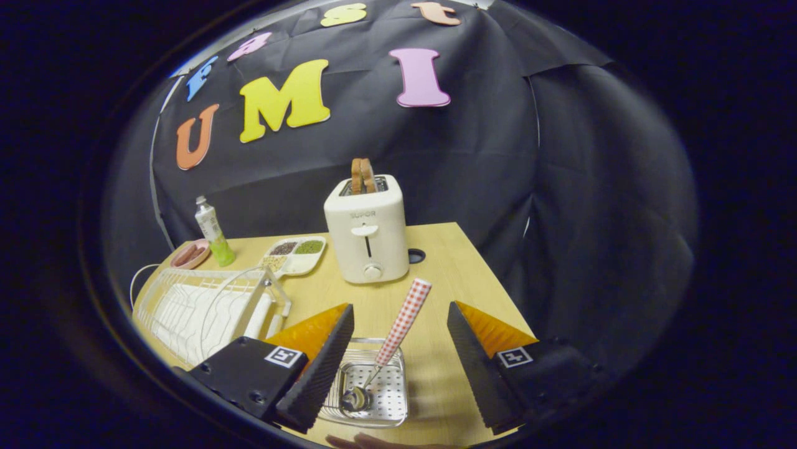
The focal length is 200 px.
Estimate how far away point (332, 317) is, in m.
0.12
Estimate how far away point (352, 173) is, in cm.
34.1
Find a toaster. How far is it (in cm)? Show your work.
Location: (366, 223)
Edge pixels: (330, 234), (405, 225)
Apparent span = sqrt((405 - 330)**2 + (234 - 225)**2) = 76 px
Real span ~ 12.0 cm
Distance = focal length * real span / apparent span = 200 * 12.0 / 76 = 31.6 cm
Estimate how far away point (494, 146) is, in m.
0.56
